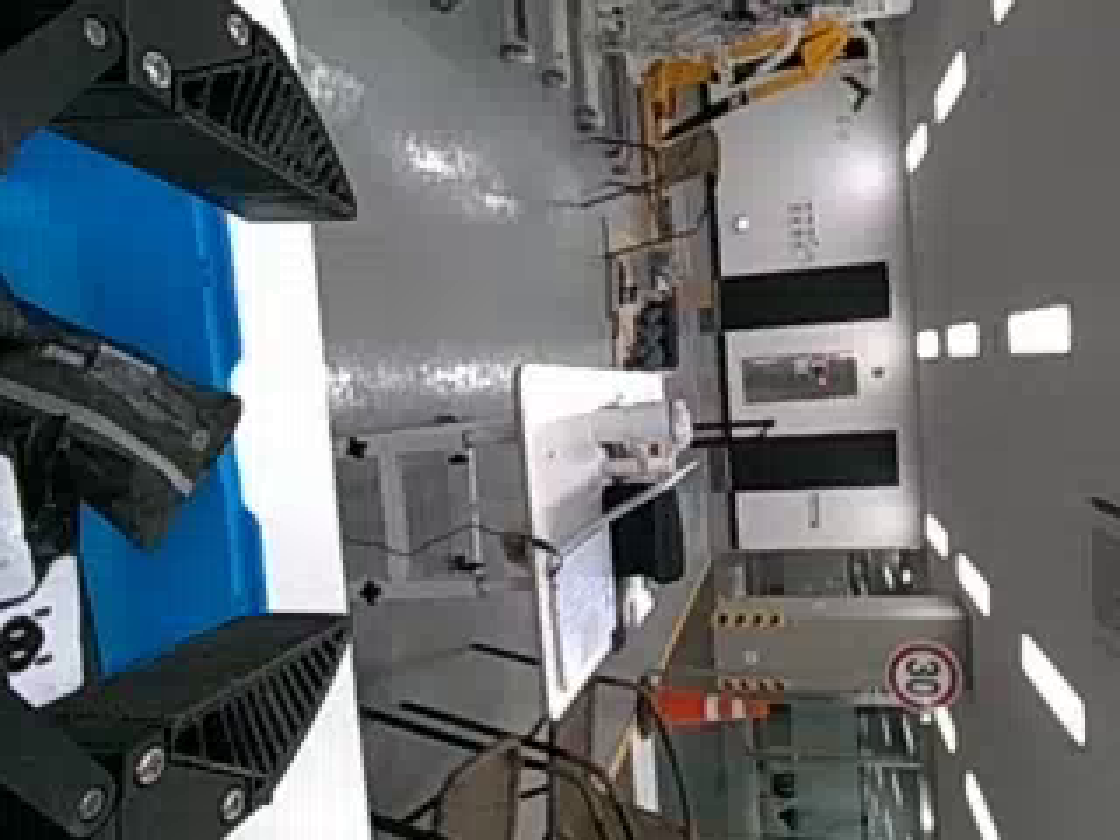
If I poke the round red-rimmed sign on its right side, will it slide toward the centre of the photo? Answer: yes
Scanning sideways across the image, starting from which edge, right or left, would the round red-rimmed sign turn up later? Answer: left
